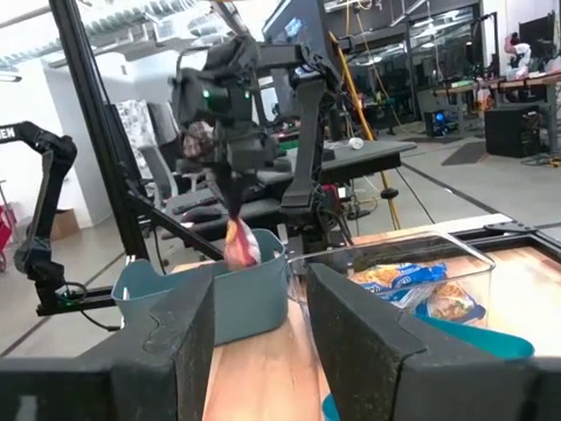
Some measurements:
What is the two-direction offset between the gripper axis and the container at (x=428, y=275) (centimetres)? 24 cm to the right, 18 cm down
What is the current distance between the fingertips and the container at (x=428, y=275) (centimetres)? Around 44 cm
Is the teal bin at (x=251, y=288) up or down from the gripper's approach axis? Down
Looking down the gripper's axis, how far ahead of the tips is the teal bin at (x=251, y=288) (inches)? Around 15 in
